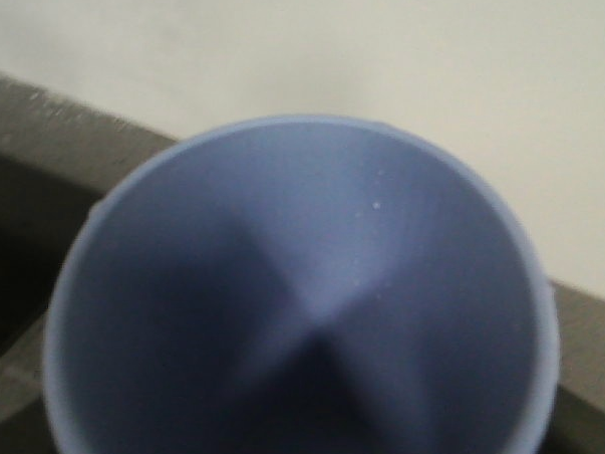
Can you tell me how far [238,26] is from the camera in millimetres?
363

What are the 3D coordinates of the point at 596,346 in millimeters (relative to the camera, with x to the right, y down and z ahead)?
(217, 88, 368)

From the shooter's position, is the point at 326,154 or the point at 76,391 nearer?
the point at 76,391

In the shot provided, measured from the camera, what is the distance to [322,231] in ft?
0.433

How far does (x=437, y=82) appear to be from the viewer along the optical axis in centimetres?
34.6

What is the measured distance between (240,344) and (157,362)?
0.106ft

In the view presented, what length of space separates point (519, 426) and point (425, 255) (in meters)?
0.051

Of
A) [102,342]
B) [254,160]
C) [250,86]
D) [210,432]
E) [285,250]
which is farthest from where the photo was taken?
[250,86]

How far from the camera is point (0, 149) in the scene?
14.69 inches

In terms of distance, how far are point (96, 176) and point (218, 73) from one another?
124 millimetres

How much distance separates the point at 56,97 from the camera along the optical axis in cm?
44.4

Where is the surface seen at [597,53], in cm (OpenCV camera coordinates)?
(18.5, -10.9, 30.8)

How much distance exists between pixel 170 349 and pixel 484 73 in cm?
29.4

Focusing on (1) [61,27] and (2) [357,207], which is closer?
(2) [357,207]

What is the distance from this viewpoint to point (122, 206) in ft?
0.343

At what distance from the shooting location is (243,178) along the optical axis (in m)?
0.118

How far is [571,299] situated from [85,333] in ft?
1.308

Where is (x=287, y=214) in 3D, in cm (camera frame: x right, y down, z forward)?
(-0.4, -0.3, 12.8)

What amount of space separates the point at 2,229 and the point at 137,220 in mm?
253

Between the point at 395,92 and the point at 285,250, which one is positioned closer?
the point at 285,250

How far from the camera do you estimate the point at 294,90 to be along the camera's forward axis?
0.382 metres

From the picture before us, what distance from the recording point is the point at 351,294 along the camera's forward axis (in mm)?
148

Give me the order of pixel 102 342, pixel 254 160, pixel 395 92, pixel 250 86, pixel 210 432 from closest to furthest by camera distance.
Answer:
pixel 210 432, pixel 102 342, pixel 254 160, pixel 395 92, pixel 250 86
